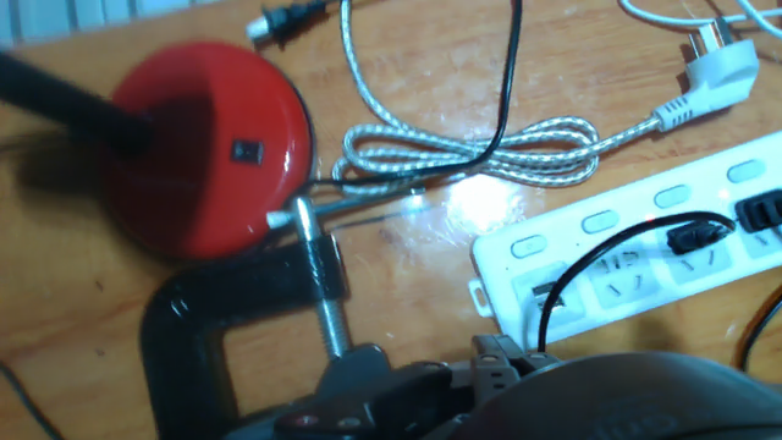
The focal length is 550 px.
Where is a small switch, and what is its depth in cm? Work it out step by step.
Location: (604, 220)
Edge pixels: (583, 227), (618, 216)
Span in the image = √((618 - 583)² + (227 - 216)²) = 37 px
True span ≈ 2.0 cm
Distance = focal length · true span / span in the image = 550 · 2.0 / 37 = 29.7 cm
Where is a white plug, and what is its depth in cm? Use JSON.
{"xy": [723, 69], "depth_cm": 31.3}
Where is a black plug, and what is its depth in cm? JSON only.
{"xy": [699, 234], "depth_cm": 29.8}
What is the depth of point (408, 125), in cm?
36.3
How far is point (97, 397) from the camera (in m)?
0.37
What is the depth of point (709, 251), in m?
0.31
